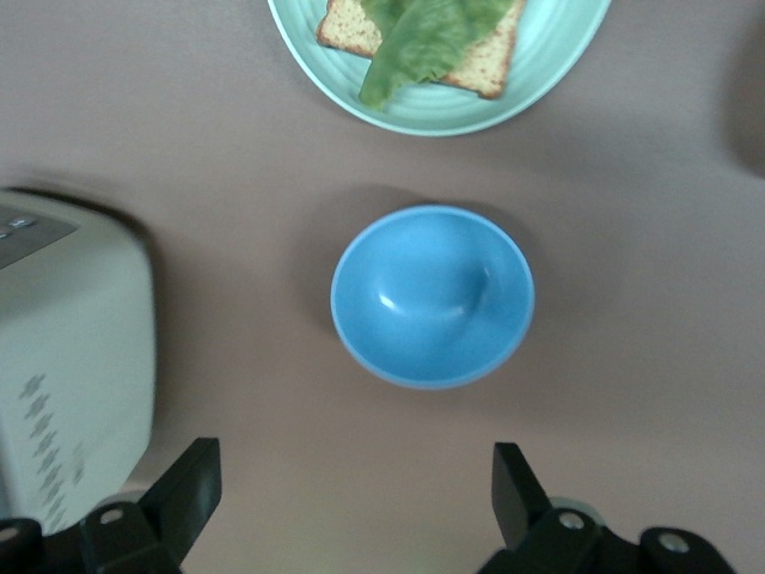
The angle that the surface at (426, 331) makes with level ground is 35°.
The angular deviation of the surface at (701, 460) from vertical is 90°.
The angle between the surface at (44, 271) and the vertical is 0°.
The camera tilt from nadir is 25°.
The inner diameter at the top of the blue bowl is 4.9 inches.
